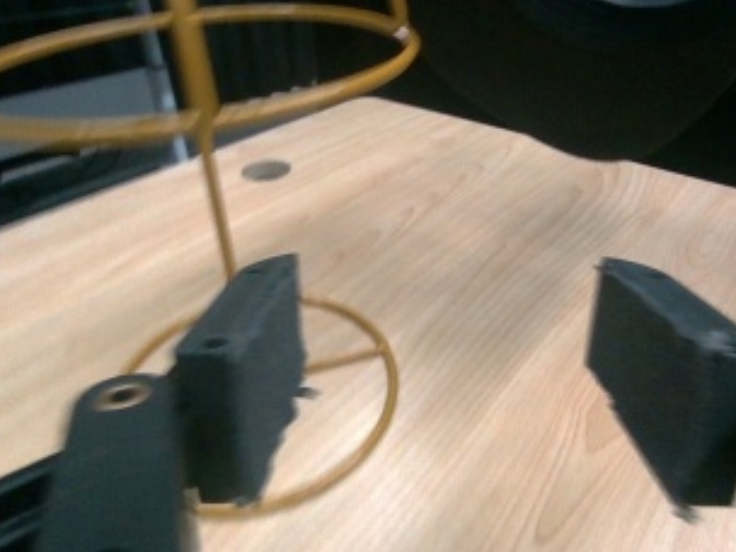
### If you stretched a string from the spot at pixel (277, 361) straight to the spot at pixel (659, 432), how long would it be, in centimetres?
6.1

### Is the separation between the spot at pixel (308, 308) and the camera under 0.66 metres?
Yes.

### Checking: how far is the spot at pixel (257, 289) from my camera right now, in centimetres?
8.9

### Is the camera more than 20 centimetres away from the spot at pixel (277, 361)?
No.

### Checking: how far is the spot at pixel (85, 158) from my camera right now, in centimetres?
204.1

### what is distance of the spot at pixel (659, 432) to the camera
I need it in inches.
3.1

